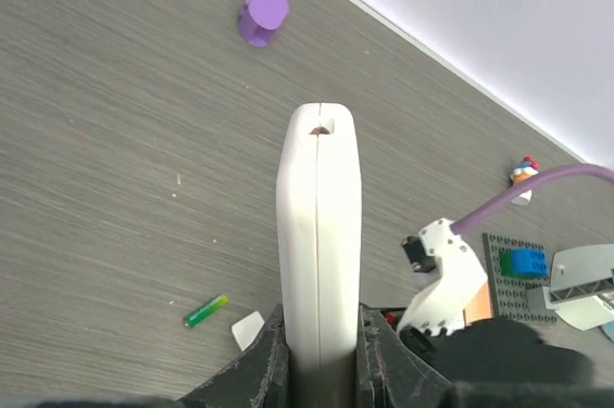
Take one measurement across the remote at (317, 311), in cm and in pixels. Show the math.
Physical span: about 1.6 cm
Edge pixels: (283, 311), (358, 311)
Span in pixels = 358 - 283 = 75 px
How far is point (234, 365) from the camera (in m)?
0.10
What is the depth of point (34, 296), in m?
0.36
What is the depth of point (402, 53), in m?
0.69
